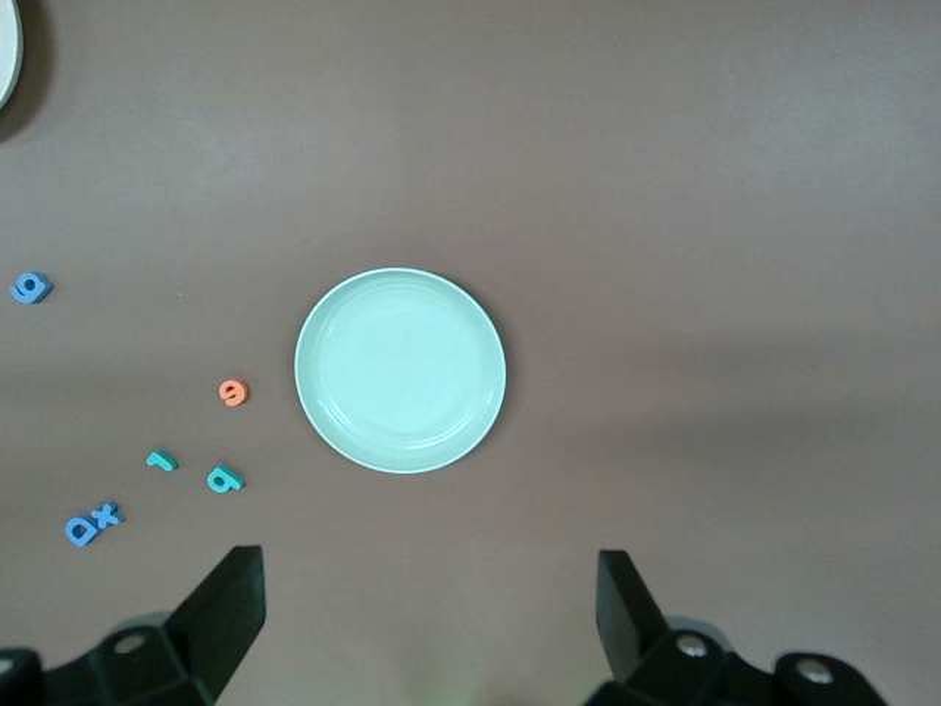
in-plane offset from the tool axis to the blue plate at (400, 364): left by 0.06 m, then up by 0.01 m
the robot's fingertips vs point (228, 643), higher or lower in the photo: higher
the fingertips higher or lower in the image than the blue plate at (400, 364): lower
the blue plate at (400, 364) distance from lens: 0.55 m
